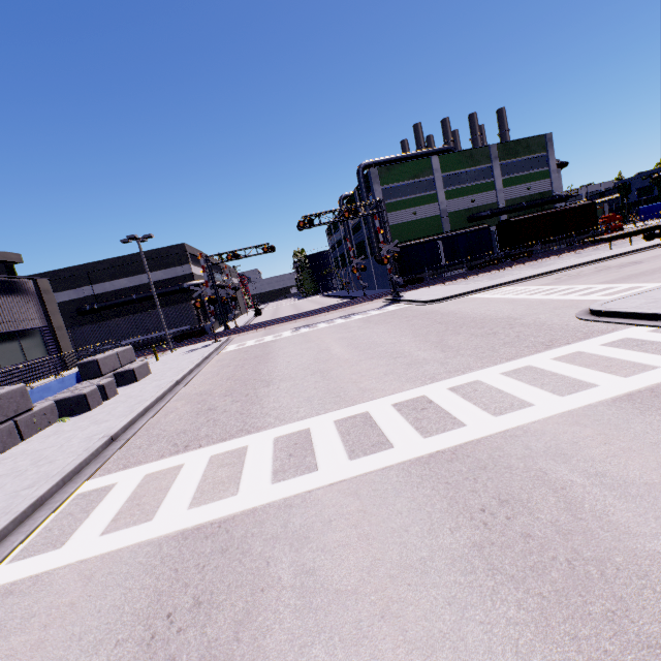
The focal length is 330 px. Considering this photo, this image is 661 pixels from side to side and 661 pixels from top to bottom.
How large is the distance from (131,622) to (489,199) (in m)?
49.7

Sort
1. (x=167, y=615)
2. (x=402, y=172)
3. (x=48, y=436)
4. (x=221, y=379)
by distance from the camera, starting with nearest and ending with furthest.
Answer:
(x=167, y=615), (x=48, y=436), (x=221, y=379), (x=402, y=172)

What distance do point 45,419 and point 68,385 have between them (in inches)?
139

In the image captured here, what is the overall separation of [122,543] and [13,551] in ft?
7.06

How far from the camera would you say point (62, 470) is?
767 centimetres

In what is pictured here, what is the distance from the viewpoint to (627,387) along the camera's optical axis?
6.06 meters

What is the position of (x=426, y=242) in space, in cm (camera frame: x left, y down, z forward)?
(-1069, -988, 3697)

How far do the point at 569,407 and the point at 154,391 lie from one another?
14.4 m

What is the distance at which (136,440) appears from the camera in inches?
369

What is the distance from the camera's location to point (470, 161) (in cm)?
4197

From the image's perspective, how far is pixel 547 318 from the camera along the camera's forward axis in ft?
39.6

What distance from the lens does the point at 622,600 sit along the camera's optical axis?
2.75 metres

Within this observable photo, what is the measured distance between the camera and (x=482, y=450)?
5.20m

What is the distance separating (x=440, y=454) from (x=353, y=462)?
1.45 metres

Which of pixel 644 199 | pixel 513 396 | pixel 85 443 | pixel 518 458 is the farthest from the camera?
pixel 644 199

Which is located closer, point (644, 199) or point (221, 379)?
point (221, 379)

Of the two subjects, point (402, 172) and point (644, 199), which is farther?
point (644, 199)

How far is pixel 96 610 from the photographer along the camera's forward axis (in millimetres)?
3889

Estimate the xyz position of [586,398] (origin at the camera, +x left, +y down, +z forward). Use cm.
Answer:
(-467, 124, 604)

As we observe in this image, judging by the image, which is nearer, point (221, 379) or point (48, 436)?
point (48, 436)

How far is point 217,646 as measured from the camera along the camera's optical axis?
3.16 metres

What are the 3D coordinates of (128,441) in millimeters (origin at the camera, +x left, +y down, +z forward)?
(5780, 3178, 9461)

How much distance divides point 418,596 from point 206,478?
4540 mm
